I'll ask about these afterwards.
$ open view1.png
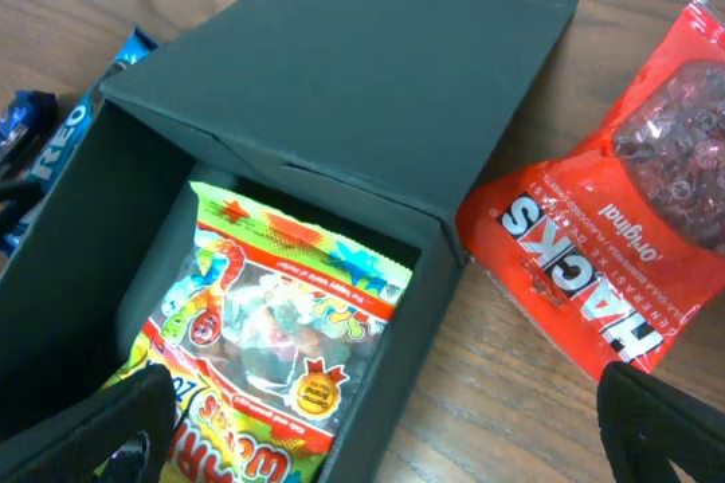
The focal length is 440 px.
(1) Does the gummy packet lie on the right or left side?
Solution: right
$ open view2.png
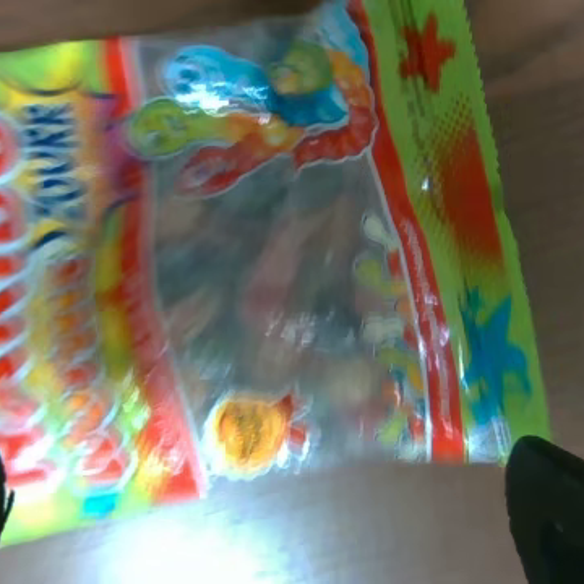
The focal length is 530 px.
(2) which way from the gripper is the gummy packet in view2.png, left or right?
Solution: left
